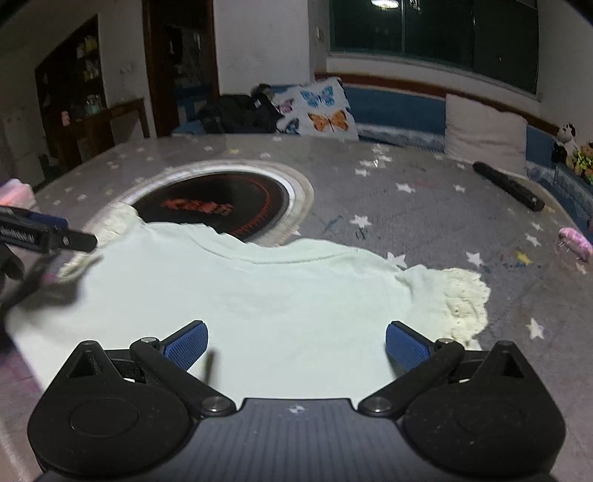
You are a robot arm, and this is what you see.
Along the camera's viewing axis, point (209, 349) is 158 mm out.
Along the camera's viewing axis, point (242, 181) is 387 mm out.
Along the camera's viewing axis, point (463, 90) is 1787 mm out.
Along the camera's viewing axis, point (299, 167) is 412 mm out.
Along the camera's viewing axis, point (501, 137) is 1243 mm out.
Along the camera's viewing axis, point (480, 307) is 136 mm out.
